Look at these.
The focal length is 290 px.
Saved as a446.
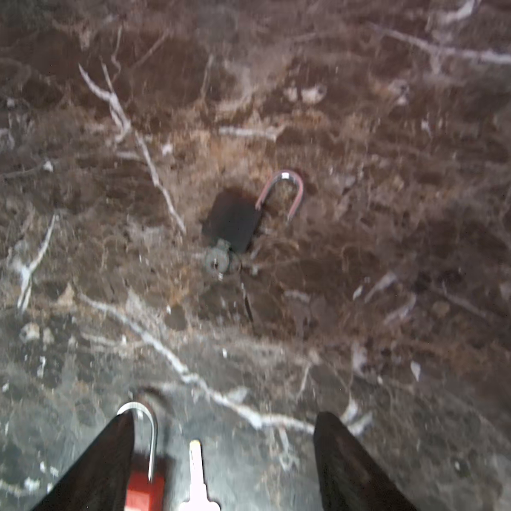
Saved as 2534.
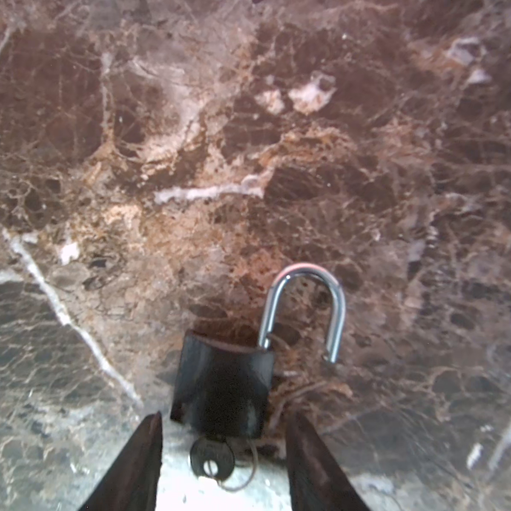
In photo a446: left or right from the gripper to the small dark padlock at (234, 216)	Right
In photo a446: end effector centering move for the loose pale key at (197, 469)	Left by 1.4cm and down by 9.7cm
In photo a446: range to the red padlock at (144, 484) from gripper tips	11.1cm
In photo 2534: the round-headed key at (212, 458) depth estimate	10.2cm
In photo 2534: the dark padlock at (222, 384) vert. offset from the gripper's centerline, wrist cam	Up by 1.0cm
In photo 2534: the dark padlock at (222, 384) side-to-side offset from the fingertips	Right by 0.1cm
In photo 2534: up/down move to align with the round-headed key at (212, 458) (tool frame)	Down by 1.6cm
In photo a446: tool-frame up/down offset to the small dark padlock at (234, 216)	Up by 2.8cm
